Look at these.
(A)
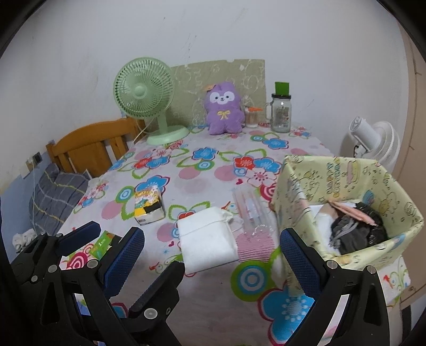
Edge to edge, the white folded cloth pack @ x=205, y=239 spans 7.2 centimetres.
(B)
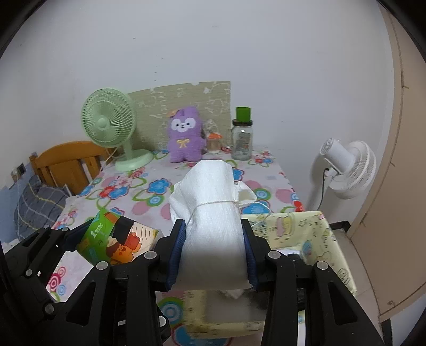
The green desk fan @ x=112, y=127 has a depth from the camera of 44.0 centimetres.
